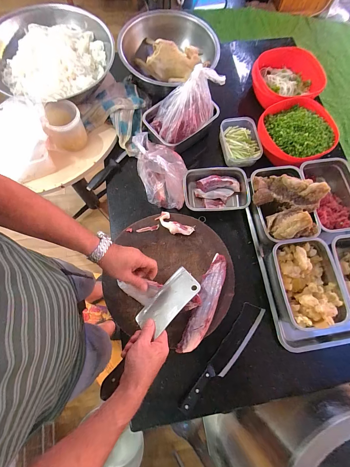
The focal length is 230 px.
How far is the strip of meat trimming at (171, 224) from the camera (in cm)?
60.7
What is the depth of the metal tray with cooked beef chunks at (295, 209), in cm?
58.4
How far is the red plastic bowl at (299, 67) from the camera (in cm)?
75.6
